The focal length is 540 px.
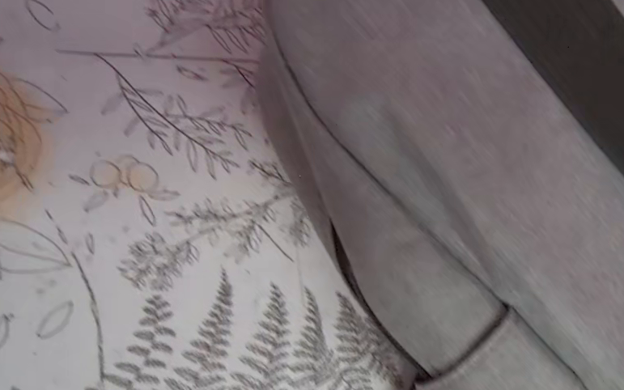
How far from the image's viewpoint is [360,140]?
5.88 inches

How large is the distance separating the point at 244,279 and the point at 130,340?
39 millimetres

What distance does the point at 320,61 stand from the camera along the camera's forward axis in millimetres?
149

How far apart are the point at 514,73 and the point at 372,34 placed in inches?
1.54

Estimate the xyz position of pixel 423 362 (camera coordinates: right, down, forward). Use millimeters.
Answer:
(32, 46, 153)

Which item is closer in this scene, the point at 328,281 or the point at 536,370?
the point at 536,370

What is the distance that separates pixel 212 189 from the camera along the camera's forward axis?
21.2cm

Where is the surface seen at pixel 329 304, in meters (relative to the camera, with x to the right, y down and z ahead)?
(0.008, 0.040, 0.218)

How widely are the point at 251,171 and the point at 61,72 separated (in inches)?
2.45

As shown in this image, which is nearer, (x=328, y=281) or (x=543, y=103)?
(x=543, y=103)

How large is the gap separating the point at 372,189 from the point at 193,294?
8.6cm

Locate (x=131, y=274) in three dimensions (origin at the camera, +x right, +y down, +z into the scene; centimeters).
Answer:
(-5.6, 2.5, 20.5)

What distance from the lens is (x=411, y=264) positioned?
149mm

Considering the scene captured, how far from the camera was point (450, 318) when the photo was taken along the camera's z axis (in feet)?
0.480

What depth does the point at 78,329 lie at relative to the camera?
20.0 centimetres

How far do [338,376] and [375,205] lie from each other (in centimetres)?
9.1

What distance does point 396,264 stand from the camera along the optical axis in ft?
0.492

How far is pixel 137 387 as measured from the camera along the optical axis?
202 millimetres

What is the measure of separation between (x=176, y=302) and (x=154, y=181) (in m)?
0.039

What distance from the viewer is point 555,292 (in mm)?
138

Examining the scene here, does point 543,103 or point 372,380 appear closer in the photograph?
point 543,103
